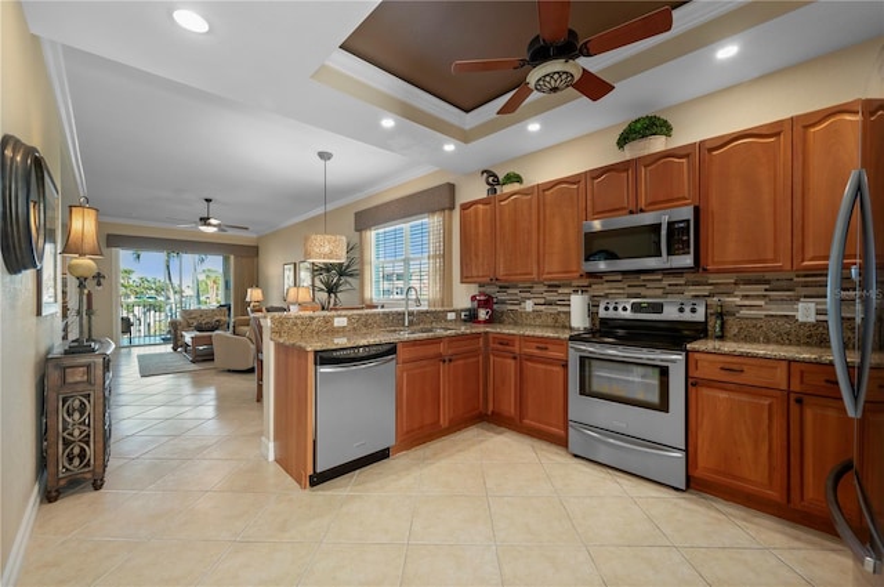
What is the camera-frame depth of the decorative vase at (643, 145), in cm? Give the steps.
Edges: (623, 152), (668, 140)
True size across the view ≈ 33.3 cm
Size in the image = √((668 − 623)² + (152 − 140)²) = 47 px
Focal length ≈ 370 px
Distance from the camera = focal length × true size ÷ size in the image = 370 × 33.3 ÷ 47 = 262.1 cm
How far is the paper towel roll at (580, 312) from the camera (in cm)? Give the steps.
Edges: (579, 293), (580, 330)
True size across the view ≈ 31.4 cm
Size in the image = √((580 − 579)² + (330 − 293)²) = 37 px
Distance from the camera = focal length × true size ÷ size in the image = 370 × 31.4 ÷ 37 = 314.0 cm
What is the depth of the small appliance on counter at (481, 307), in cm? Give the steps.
Edges: (482, 291), (482, 323)
True size across the view ≈ 34.2 cm
Size in the image = 323 − 291 = 32 px
Distance from the camera = focal length × true size ÷ size in the image = 370 × 34.2 ÷ 32 = 395.4 cm
